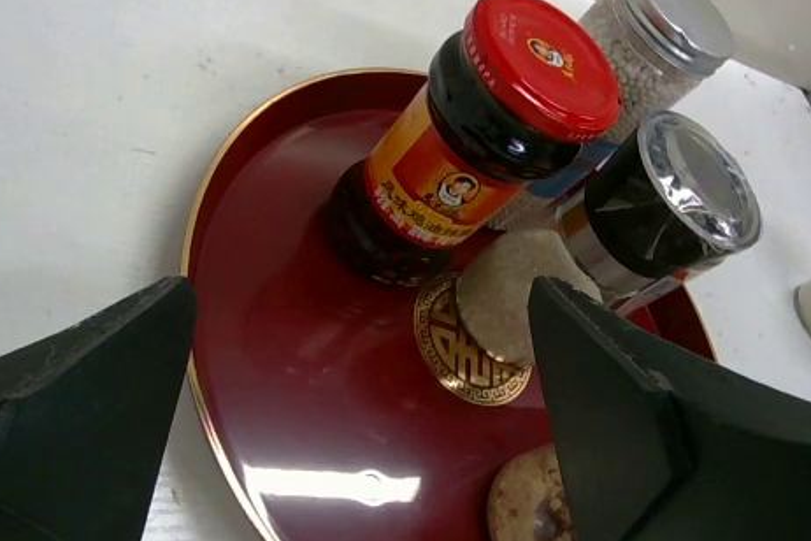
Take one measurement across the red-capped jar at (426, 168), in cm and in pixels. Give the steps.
Real size ≈ 14.1 cm
Opposite edges: (337, 248), (582, 29)
Size in pixels = sqrt((582 - 337)^2 + (248 - 29)^2) = 329 px
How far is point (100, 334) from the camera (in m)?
0.107
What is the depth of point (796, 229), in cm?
57.9
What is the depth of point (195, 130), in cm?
32.6
